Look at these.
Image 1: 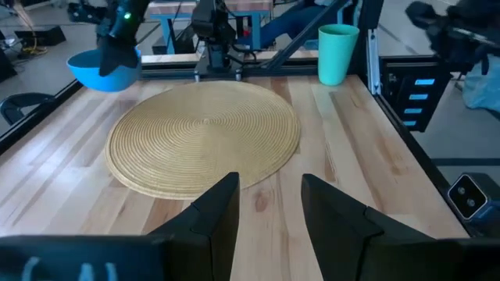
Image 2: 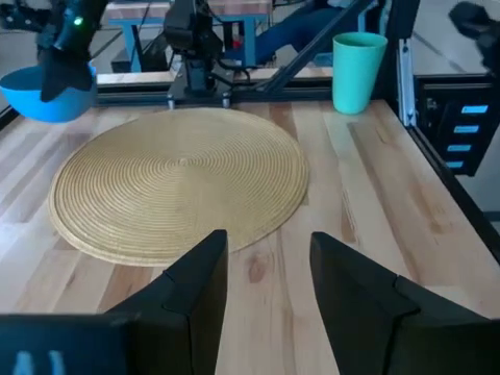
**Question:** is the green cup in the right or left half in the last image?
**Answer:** Right.

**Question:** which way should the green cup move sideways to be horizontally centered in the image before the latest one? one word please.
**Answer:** Left.

